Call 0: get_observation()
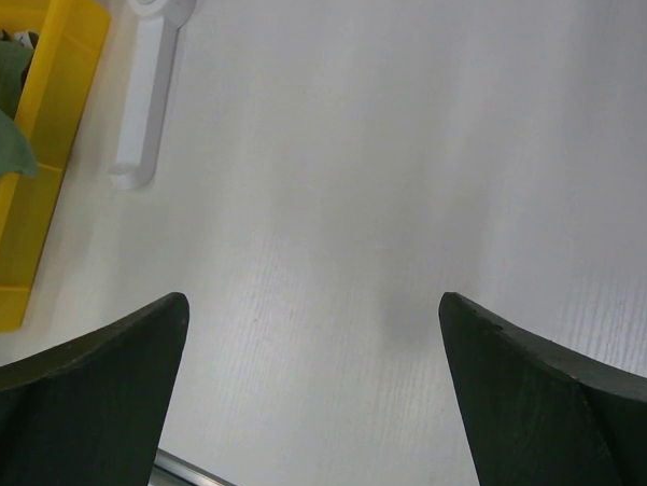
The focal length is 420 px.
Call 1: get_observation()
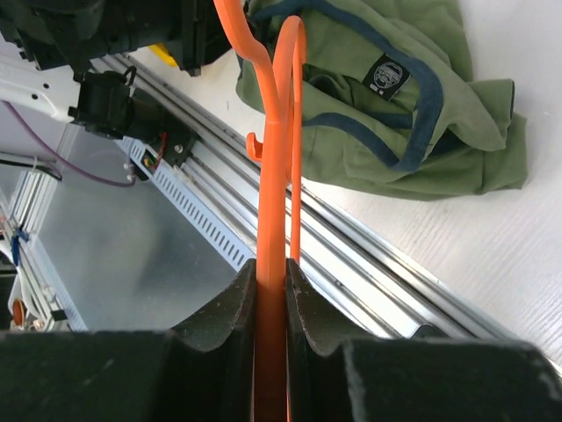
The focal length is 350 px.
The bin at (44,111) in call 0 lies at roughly 39.4 centimetres from the camera.
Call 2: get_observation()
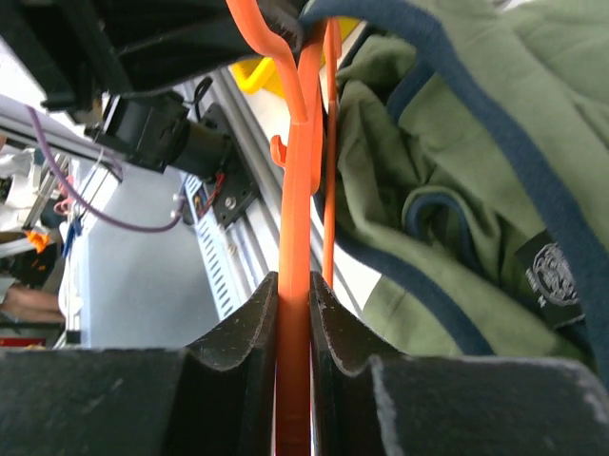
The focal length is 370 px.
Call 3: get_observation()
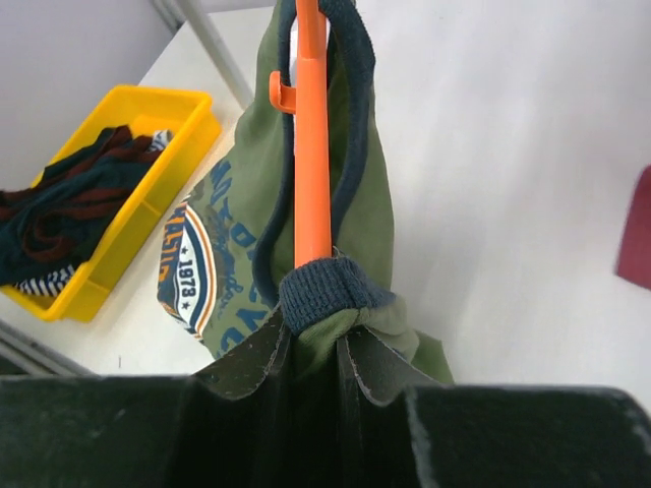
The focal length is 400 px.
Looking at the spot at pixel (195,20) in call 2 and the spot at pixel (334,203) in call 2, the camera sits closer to the spot at pixel (195,20) in call 2.
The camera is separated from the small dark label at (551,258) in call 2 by 16.1 centimetres.
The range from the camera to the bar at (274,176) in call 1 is 13.0 centimetres.
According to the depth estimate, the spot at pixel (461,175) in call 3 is 43.9 centimetres from the camera.
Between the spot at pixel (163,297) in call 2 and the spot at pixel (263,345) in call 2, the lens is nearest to the spot at pixel (263,345) in call 2.
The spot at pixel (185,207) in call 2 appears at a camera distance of 53.1 centimetres.
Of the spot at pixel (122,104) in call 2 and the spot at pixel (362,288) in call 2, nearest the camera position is the spot at pixel (362,288) in call 2.
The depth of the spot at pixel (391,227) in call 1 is 37.0 centimetres.
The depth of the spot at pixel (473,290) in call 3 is 37.3 centimetres.
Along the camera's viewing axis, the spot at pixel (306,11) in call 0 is 34.9 centimetres out.
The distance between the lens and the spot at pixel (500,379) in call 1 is 3.1 centimetres.
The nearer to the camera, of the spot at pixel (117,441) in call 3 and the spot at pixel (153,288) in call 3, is the spot at pixel (117,441) in call 3.
